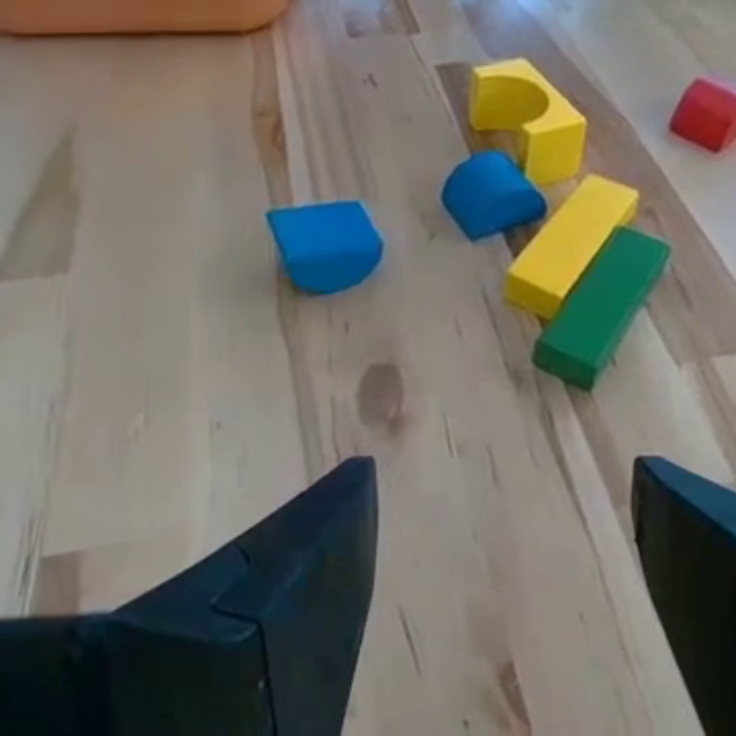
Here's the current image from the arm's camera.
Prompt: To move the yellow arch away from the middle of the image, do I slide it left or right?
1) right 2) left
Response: 1) right

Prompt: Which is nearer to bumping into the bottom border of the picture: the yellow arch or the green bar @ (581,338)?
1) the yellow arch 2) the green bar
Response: 2) the green bar

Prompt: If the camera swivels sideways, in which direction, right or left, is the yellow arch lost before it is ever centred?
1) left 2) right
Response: 1) left

